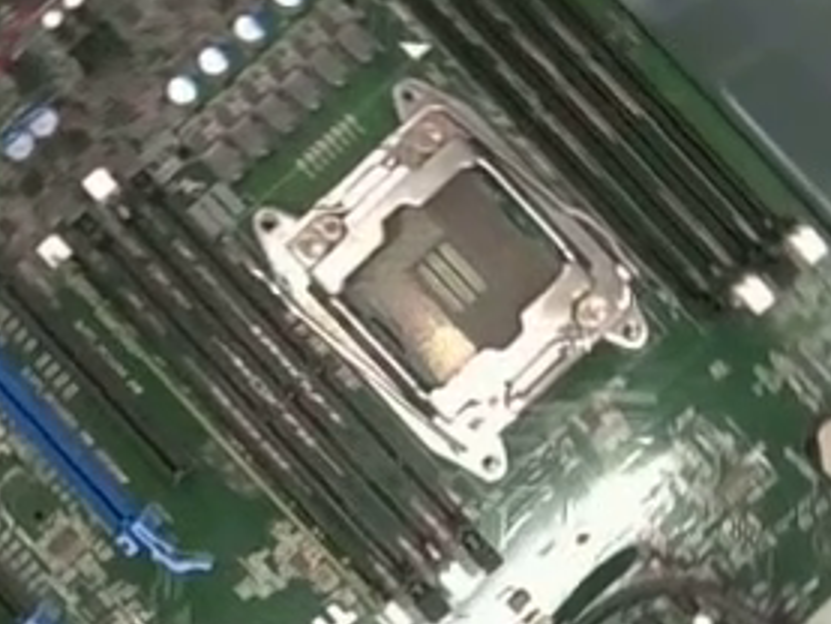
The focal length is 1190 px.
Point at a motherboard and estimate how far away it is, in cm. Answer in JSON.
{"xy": [298, 283], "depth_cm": 34.2}
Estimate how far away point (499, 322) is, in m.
0.339
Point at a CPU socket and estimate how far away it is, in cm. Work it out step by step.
Pixel: (457, 283)
Edge pixels: (355, 172), (556, 379)
Apparent span = √((556 - 355)² + (379 - 172)²) = 289 px
True span ≈ 8.3 cm
Distance = focal length · true span / apparent span = 1190 · 8.3 / 289 = 34.2 cm
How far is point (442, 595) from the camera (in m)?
0.337
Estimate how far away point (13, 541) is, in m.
0.343
